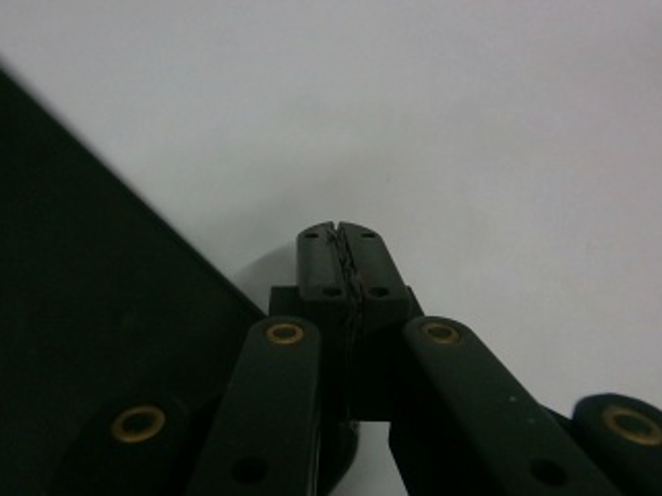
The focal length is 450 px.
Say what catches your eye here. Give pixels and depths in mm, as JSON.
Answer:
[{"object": "black phone case", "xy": [11, 311], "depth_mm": 87}]

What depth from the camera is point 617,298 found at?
12.7 cm

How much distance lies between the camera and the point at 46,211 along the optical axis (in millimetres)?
96

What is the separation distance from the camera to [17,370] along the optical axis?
83mm

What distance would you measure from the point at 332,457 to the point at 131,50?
0.437 ft

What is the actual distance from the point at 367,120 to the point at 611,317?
0.087m

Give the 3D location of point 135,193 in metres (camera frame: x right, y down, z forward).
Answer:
(-0.048, -0.013, 0.106)

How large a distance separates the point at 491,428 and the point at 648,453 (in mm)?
18

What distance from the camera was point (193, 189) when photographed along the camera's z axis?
0.120 meters

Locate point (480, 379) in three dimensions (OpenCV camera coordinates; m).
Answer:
(0.021, 0.018, 0.064)

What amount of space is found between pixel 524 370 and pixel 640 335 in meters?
0.035

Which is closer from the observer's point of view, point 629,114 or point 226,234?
point 226,234

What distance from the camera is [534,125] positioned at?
0.497ft

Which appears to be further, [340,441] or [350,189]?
[350,189]

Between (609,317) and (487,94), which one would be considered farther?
(487,94)

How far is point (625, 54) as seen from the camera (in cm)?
17.5

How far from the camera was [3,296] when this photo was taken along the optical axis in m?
0.088

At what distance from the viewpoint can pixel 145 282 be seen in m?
0.094
